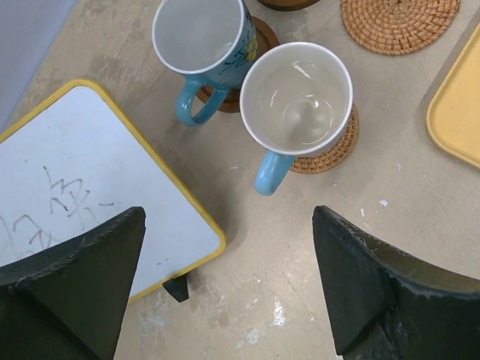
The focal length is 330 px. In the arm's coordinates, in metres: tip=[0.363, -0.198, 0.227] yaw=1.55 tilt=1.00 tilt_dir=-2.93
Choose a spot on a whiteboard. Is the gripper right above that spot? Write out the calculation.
Whiteboard: pixel (76, 165)
Going straight down, the gripper lands at: (304, 206)
Error right in the picture ≈ -0.186 m
Error up in the picture ≈ 0.036 m
Picture right, in the arm's axes = (cos(yaw), sin(yaw)) = (cos(1.55), sin(1.55)) = (0.021, 1.000)
Picture up, in the arm's axes = (-sin(yaw), cos(yaw)) = (-1.000, 0.021)
Move = error right × picture right + error up × picture up = -0.186 × (0.021, 1.000) + 0.036 × (-1.000, 0.021) = (-0.040, -0.185) m
New position = tip + move = (0.363, -0.198) + (-0.040, -0.185) = (0.323, -0.383) m
Distance to move = √((-0.040)² + (-0.185)²) = 0.189 m
Lined up (within 0.02 m)? 0.189 ≥ 0.02, so no
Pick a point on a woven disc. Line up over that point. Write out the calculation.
Woven disc: pixel (322, 163)
Going straight down, the gripper lands at: (304, 206)
Error right in the picture ≈ 0.021 m
Error up in the picture ≈ 0.042 m
Picture right, in the arm's axes = (cos(yaw), sin(yaw)) = (cos(1.55), sin(1.55)) = (0.021, 1.000)
Picture up, in the arm's axes = (-sin(yaw), cos(yaw)) = (-1.000, 0.021)
Move = error right × picture right + error up × picture up = 0.021 × (0.021, 1.000) + 0.042 × (-1.000, 0.021) = (-0.042, 0.022) m
New position = tip + move = (0.363, -0.198) + (-0.042, 0.022) = (0.321, -0.176) m
Distance to move = √((-0.042)² + 0.022²) = 0.047 m
Lined up before moving (within 0.02 m)? 0.047 ≥ 0.02, so no
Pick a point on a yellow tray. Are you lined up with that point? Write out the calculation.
Yellow tray: pixel (470, 117)
Going straight down, the gripper lands at: (304, 206)
Error right in the picture ≈ 0.154 m
Error up in the picture ≈ 0.080 m
Picture right, in the arm's axes = (cos(yaw), sin(yaw)) = (cos(1.55), sin(1.55)) = (0.021, 1.000)
Picture up, in the arm's axes = (-sin(yaw), cos(yaw)) = (-1.000, 0.021)
Move = error right × picture right + error up × picture up = 0.154 × (0.021, 1.000) + 0.080 × (-1.000, 0.021) = (-0.077, 0.156) m
New position = tip + move = (0.363, -0.198) + (-0.077, 0.156) = (0.286, -0.042) m
Distance to move = √((-0.077)² + 0.156²) = 0.174 m
Lined up (within 0.02 m)? 0.174 ≥ 0.02, so no
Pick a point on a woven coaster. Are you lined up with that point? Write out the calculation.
Woven coaster: pixel (400, 3)
Going straight down, the gripper lands at: (304, 206)
Error right in the picture ≈ 0.101 m
Error up in the picture ≈ 0.197 m
Picture right, in the arm's axes = (cos(yaw), sin(yaw)) = (cos(1.55), sin(1.55)) = (0.021, 1.000)
Picture up, in the arm's axes = (-sin(yaw), cos(yaw)) = (-1.000, 0.021)
Move = error right × picture right + error up × picture up = 0.101 × (0.021, 1.000) + 0.197 × (-1.000, 0.021) = (-0.195, 0.105) m
New position = tip + move = (0.363, -0.198) + (-0.195, 0.105) = (0.168, -0.093) m
Distance to move = √((-0.195)² + 0.105²) = 0.221 m
Lined up (within 0.02 m)? 0.221 ≥ 0.02, so no
